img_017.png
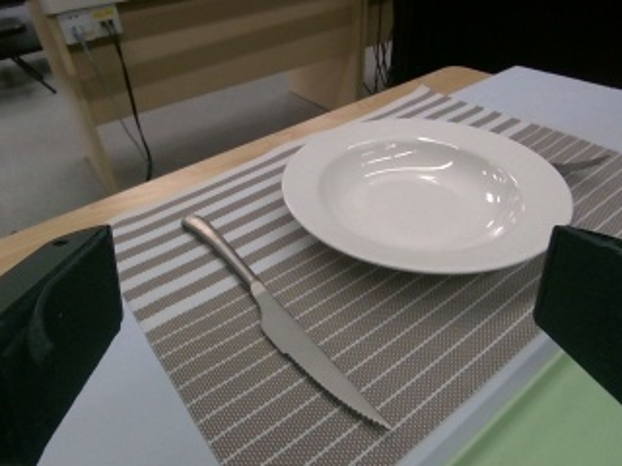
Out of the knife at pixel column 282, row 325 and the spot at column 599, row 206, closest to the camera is the knife at pixel column 282, row 325.
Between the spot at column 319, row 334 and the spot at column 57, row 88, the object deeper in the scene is the spot at column 57, row 88.
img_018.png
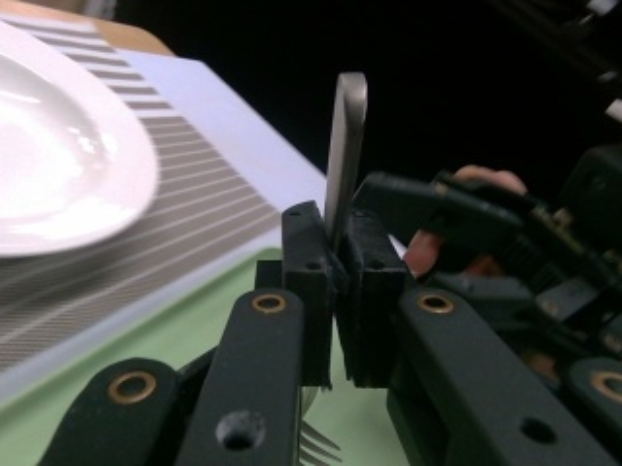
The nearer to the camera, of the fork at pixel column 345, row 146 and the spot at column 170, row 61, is the fork at pixel column 345, row 146.
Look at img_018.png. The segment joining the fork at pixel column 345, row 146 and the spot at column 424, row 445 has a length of 5.3 cm.
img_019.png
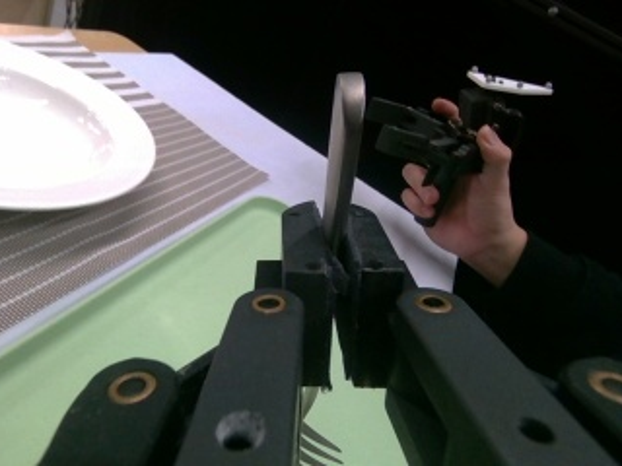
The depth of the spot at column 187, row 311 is 25.2 cm.
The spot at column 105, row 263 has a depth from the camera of 25.1 cm.
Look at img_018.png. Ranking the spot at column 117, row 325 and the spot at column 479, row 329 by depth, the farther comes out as the spot at column 117, row 325.
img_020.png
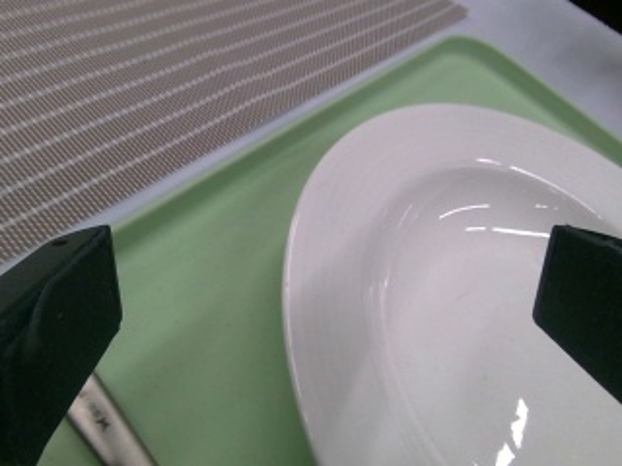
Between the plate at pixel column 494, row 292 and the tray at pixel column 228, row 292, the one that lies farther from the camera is the plate.
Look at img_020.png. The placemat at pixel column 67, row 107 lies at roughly 16.7 cm from the camera.
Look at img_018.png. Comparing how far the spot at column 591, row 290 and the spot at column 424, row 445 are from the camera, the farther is the spot at column 591, row 290.
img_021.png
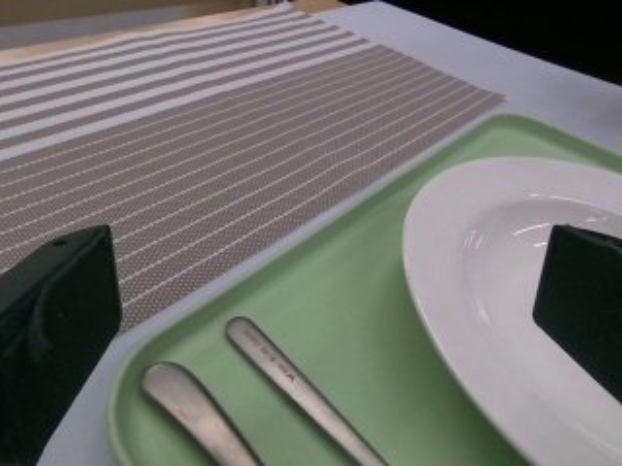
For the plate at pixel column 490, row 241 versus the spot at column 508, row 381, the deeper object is the plate at pixel column 490, row 241.
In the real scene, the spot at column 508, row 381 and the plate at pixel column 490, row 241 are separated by 9.3 cm, point to point.
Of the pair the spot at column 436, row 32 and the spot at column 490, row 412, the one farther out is the spot at column 436, row 32.
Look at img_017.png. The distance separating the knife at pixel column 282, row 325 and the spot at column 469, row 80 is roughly 51.5 cm.
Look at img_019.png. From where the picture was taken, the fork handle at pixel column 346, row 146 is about 8.3 cm away.
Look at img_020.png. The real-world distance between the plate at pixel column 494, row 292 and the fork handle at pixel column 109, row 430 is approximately 15.8 cm.
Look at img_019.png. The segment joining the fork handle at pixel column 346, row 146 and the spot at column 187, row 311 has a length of 19.9 cm.
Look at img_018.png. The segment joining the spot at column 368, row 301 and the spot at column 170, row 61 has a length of 50.6 cm.
